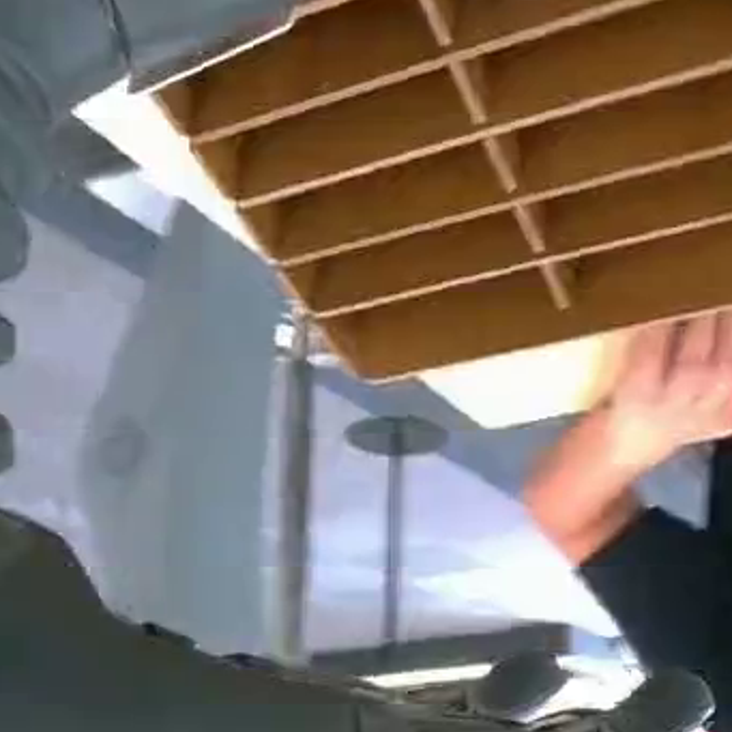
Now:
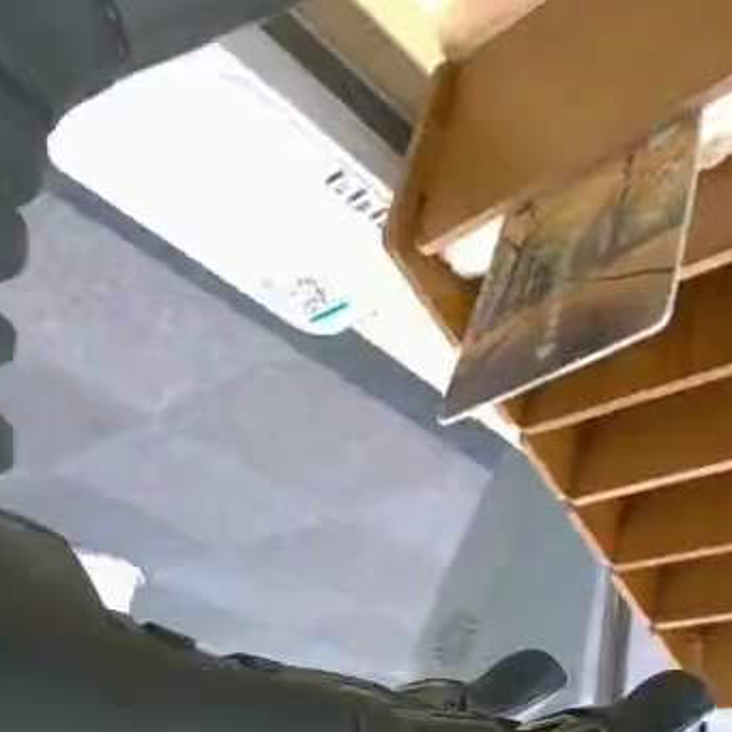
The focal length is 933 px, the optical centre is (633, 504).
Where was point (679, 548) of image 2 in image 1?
[329, 243]
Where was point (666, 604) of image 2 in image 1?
[322, 295]
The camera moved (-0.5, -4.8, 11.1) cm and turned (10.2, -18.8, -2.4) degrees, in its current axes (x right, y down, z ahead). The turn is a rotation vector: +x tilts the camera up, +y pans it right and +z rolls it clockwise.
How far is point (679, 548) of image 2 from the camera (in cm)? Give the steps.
Match in image 1: (329, 243)
Lens distortion: small
Corrected for the turn = (329, 243) rotated by (-10.2, 18.8, 2.4) degrees = (657, 419)
Shift in y = 419 − 548 = -129 px
Pixels from centre = 419 − 504 = -85 px
Depth = (focal length × move down − pixels from centre × move ahead) ÷ shift = (933 × (-4.8) − (-85) × 11.1) ÷ (-129) = (-4478.4 − (-943.5)) ÷ (-129) = -3534.9 ÷ (-129) = 27.4 cm
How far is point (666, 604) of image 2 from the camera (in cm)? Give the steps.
Match in image 1: (322, 295)
Lens distortion: small
Corrected for the turn = (322, 295) rotated by (-10.2, 18.8, 2.4) degrees = (648, 466)
Shift in y = 466 − 604 = -138 px
Pixels from centre = 466 − 504 = -38 px
Depth = (focal length × move down − pixels from centre × move ahead) ÷ shift = (933 × (-4.8) − (-38) × 11.1) ÷ (-138) = (-4478.4 − (-421.8)) ÷ (-138) = -4056.6 ÷ (-138) = 29.4 cm
